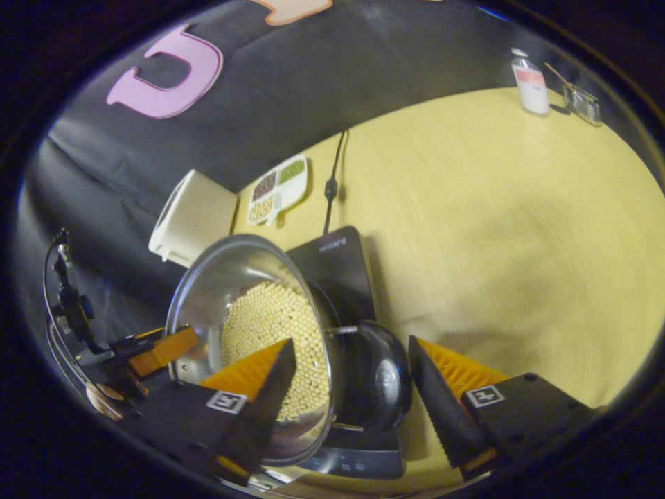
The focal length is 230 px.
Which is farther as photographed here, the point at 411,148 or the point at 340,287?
the point at 411,148

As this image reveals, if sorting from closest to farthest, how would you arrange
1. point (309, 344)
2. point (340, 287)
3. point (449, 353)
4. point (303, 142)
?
point (449, 353)
point (309, 344)
point (340, 287)
point (303, 142)

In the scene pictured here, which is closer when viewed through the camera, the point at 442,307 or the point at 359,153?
the point at 442,307

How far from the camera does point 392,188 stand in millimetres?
325

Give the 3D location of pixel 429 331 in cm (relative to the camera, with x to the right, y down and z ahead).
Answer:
(10.3, 10.1, 20.8)

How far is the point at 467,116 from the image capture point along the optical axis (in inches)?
12.31

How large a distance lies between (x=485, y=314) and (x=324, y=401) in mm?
189

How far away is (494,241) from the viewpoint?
209 millimetres

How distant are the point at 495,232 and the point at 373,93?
1.356 feet

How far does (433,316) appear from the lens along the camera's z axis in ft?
0.701

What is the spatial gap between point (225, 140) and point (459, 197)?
517 millimetres

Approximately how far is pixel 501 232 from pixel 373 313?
188 mm

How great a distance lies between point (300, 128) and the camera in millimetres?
445

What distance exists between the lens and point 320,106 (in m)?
0.392

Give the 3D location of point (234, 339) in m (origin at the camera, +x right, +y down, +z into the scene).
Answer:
(-0.131, 0.132, 0.248)

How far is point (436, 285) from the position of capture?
9.00 inches

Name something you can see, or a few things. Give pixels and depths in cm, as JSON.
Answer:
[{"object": "cooktop", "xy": [336, 263], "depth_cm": 24.7}, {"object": "pot", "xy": [222, 284], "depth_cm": 25.7}]

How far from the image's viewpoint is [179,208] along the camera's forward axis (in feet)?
1.313
